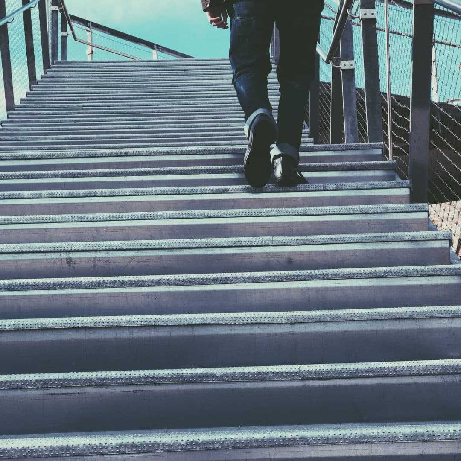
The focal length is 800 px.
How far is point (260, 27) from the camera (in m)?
3.42
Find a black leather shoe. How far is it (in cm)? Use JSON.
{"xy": [259, 150], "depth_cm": 330.7}
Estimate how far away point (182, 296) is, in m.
2.98
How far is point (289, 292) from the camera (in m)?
2.98
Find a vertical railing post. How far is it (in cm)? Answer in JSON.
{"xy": [348, 85], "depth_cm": 453.4}
